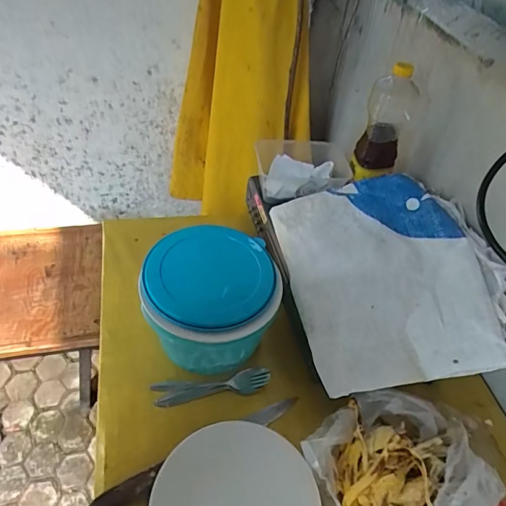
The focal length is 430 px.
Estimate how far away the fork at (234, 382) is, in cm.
63.5
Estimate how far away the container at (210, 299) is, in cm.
65.9
